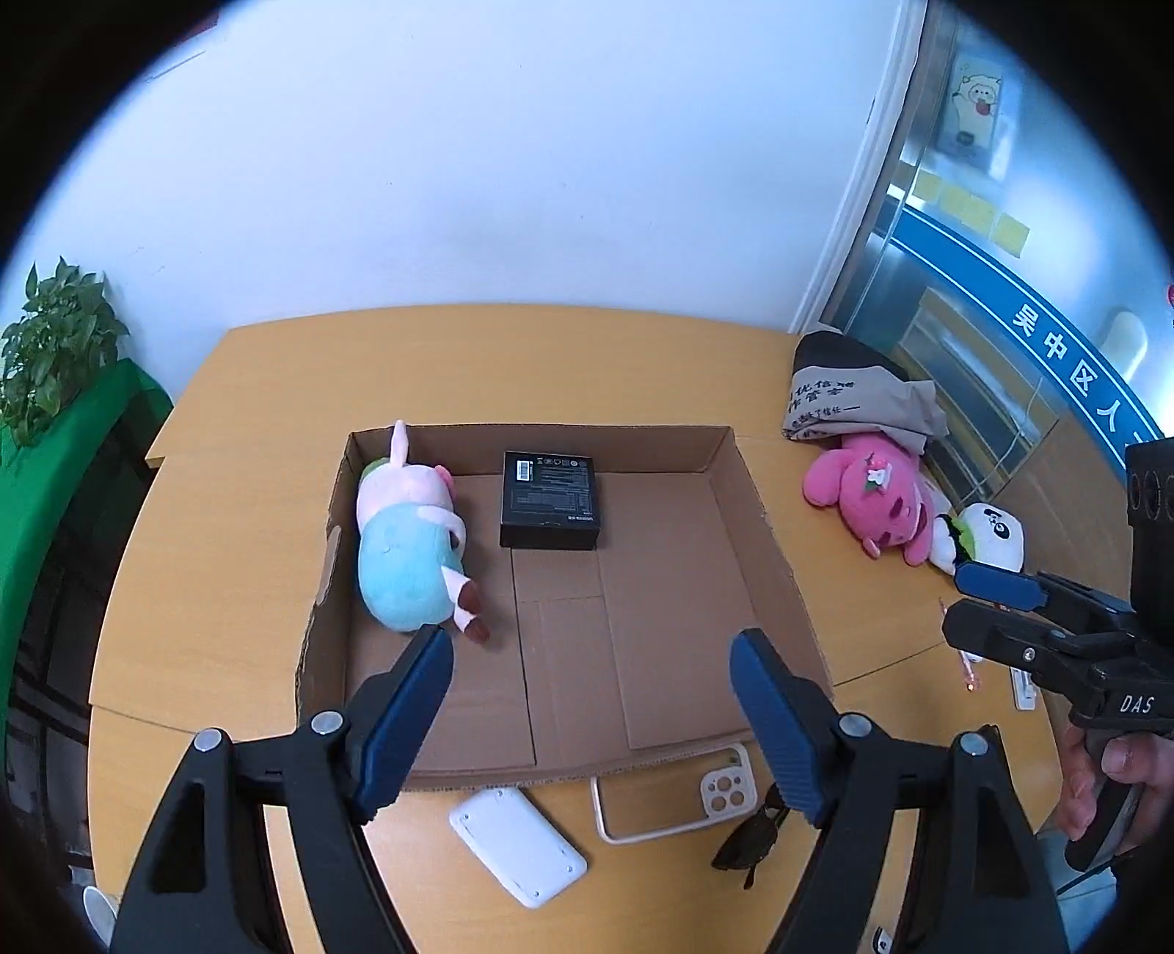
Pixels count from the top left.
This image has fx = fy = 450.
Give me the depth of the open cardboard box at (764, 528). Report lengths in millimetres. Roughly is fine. 447mm
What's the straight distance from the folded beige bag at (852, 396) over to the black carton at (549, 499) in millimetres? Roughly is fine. 494mm
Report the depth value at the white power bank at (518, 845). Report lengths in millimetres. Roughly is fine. 271mm
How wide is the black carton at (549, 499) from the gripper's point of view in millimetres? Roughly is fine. 97mm
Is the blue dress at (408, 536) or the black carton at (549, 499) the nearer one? the blue dress
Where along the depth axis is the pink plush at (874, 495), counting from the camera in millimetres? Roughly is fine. 500mm
